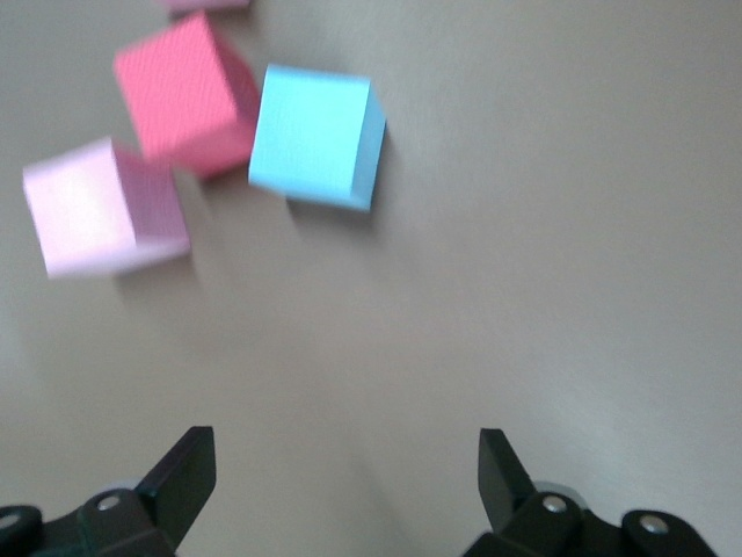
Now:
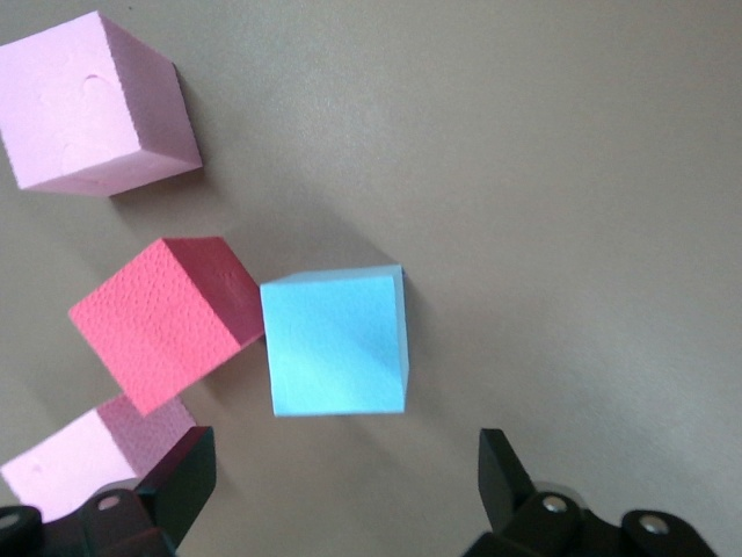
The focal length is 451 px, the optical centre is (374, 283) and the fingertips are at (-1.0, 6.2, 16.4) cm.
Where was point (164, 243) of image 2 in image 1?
[202, 20]
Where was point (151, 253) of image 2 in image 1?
[190, 26]
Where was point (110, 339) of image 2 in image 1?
[139, 89]
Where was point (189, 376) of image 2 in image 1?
[190, 131]
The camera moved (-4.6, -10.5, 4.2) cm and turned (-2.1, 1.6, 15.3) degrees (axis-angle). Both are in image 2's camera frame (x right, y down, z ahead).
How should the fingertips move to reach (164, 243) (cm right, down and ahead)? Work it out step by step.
In image 1: (202, 20)
Lens distortion: small
Without the rotation = (202, 20) rotated by (2.1, -1.6, -15.3) degrees = (116, 53)
Parallax in y = 53 - 243 = -190 px
Pixels from centre = 53 - 283 = -230 px
Depth = (focal length · move down - pixels from centre · move ahead) / parallax = (451 · (-10.5) - (-230) · 4.2) / (-190) = (-4735.5 - (-966)) / (-190) = -3769.5 / (-190) = 19.8 cm
Right of the camera = (x - centre x) · depth / focal length = (164 - 374) · 19.8 / 451 = -9.2 cm
Down from the camera = (y - centre y) · depth / focal length = (243 - 283) · 19.8 / 451 = -1.8 cm
From the fingertips = (right, down, depth) - fingertips = (-9.2, -1.8, 19.8) - (-1.0, 6.2, 16.4) = (-8.2, -8.0, 3.4) cm
Is that point where the fingertips would close? no
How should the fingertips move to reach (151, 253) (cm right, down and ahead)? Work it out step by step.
In image 1: (190, 26)
Lens distortion: small
Without the rotation = (190, 26) rotated by (2.1, -1.6, -15.3) degrees = (105, 62)
Parallax in y = 62 - 253 = -191 px
Pixels from centre = 62 - 283 = -221 px
Depth = (focal length · move down - pixels from centre · move ahead) / parallax = (451 · (-10.5) - (-221) · 4.2) / (-191) = (-4735.5 - (-928.2)) / (-191) = -3807.3 / (-191) = 19.9 cm
Right of the camera = (x - centre x) · depth / focal length = (151 - 374) · 19.9 / 451 = -9.8 cm
Down from the camera = (y - centre y) · depth / focal length = (253 - 283) · 19.9 / 451 = -1.3 cm
From the fingertips = (right, down, depth) - fingertips = (-9.8, -1.3, 19.9) - (-1.0, 6.2, 16.4) = (-8.8, -7.5, 3.5) cm
Is that point where the fingertips would close? no
